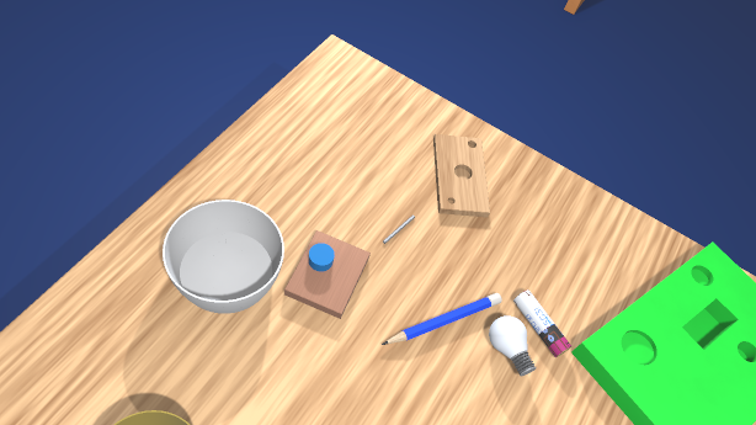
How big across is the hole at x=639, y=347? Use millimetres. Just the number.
34
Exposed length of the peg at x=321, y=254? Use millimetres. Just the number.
12
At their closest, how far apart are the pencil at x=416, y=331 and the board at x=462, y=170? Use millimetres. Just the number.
91
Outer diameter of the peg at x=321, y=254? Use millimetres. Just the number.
24
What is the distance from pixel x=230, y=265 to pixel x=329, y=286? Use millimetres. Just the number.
94
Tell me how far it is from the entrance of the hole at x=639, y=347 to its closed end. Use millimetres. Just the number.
6
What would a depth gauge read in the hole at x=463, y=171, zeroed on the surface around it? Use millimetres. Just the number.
7
